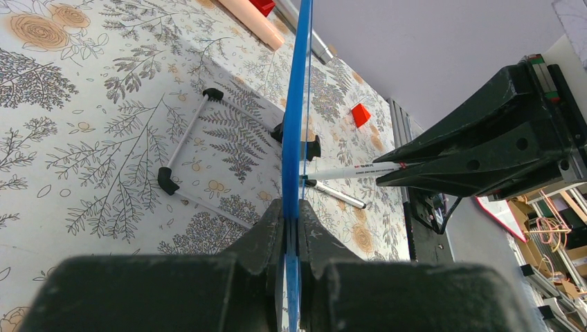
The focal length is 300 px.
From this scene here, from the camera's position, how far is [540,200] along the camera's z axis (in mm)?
3467

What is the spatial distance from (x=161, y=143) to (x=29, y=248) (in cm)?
12.9

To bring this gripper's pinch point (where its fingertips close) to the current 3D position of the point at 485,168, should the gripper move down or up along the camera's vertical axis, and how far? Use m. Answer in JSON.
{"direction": "up", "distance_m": 0.019}

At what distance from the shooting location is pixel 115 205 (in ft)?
0.74

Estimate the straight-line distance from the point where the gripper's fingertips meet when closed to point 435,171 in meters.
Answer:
0.13

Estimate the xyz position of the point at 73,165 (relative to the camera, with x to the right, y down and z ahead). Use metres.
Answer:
(-0.166, -0.003, 0.220)

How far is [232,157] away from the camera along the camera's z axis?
12.99 inches

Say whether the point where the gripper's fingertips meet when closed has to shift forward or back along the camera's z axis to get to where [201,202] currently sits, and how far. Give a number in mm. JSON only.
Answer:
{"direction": "forward", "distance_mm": 126}

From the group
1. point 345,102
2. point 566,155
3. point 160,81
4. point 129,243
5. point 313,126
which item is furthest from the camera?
point 345,102

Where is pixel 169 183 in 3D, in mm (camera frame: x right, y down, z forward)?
(-109, 13, 257)

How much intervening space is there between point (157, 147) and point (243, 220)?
10.6 centimetres

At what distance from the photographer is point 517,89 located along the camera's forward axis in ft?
0.56

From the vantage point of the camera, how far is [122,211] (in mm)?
226

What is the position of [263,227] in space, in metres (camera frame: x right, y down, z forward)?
(-0.011, 0.020, 0.103)

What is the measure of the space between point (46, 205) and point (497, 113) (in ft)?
0.99

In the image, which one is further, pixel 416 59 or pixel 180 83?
pixel 416 59

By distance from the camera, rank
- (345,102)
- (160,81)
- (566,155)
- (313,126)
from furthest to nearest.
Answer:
(345,102) > (313,126) > (160,81) > (566,155)

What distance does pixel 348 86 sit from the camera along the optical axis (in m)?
0.67

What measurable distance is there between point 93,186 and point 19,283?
0.243 ft

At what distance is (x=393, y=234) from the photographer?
46.7cm

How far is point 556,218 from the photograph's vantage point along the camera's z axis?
3379 millimetres

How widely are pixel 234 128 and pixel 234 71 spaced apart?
107 mm

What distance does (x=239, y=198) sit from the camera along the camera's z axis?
1.004ft

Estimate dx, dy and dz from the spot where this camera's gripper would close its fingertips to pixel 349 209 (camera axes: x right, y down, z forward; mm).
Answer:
(79, 38, 275)

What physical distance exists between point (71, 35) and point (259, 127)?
21.1 cm

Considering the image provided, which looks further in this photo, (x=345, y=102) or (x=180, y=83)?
(x=345, y=102)
